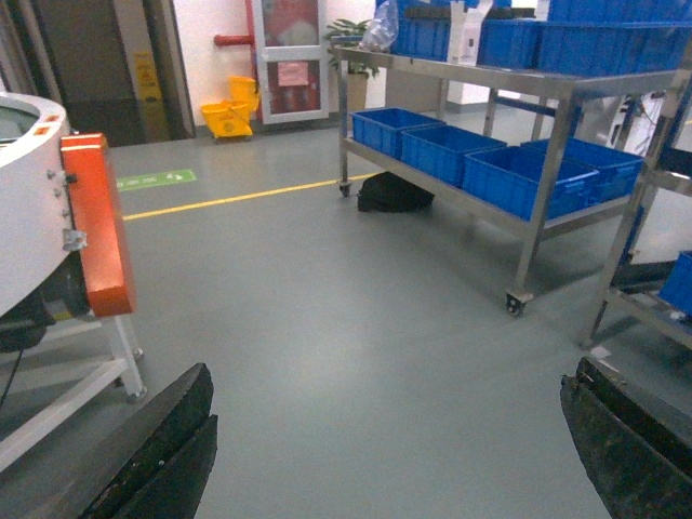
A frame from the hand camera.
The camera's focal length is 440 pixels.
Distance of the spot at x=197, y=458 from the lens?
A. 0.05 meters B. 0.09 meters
B.
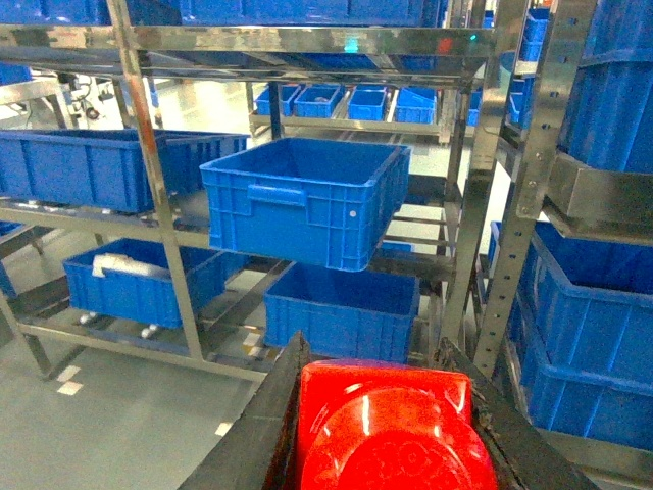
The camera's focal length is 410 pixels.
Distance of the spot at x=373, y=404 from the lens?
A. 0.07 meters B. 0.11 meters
A.
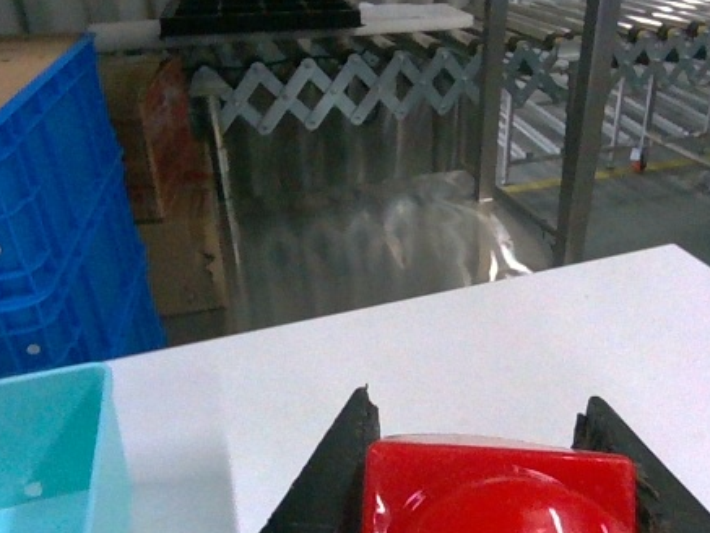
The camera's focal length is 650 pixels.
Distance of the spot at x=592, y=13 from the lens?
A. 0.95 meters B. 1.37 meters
A.
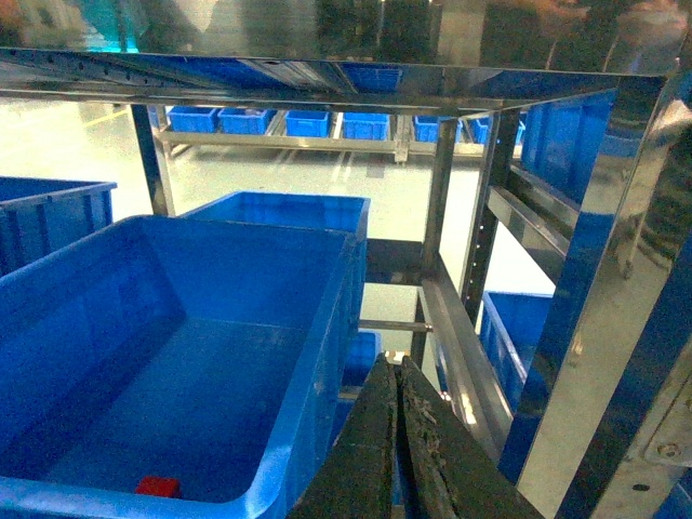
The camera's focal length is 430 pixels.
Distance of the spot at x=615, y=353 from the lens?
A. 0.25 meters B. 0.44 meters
A.
